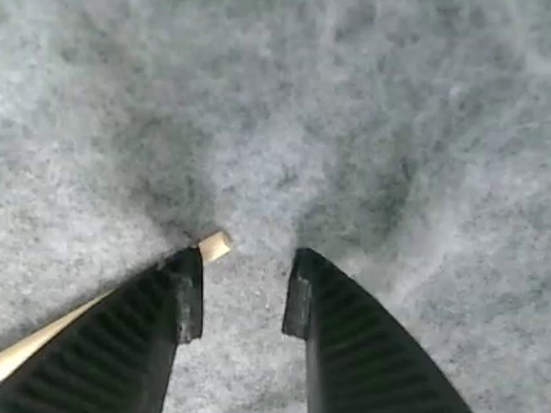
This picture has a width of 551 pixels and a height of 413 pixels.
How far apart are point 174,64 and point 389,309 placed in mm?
74

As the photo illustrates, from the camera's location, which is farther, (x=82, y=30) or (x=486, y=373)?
(x=486, y=373)

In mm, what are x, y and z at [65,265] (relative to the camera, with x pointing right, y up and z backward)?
(-45, -13, -126)

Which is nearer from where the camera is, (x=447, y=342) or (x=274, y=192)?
(x=274, y=192)

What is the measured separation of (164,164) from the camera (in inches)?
4.47

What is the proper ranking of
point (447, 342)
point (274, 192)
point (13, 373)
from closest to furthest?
point (13, 373), point (274, 192), point (447, 342)

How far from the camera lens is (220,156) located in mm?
113

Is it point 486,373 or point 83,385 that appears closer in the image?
point 83,385

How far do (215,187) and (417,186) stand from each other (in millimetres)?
41

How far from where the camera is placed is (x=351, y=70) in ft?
0.346

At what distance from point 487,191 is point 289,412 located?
3.05 inches

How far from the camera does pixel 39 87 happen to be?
10.3 centimetres

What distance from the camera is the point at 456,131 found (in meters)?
0.113

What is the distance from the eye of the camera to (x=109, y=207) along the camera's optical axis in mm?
118

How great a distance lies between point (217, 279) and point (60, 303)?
36 millimetres

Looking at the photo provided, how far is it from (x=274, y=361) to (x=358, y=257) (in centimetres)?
3.6

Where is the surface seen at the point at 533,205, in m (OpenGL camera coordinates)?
(0.053, 0.000, -0.124)

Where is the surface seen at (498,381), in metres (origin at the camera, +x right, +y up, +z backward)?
(0.055, -0.043, -0.150)

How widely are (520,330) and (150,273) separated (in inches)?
3.43

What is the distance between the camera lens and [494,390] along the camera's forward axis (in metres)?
0.152

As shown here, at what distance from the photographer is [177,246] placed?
124 millimetres

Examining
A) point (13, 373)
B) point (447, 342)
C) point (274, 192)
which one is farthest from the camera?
point (447, 342)

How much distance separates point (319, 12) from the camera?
99 mm
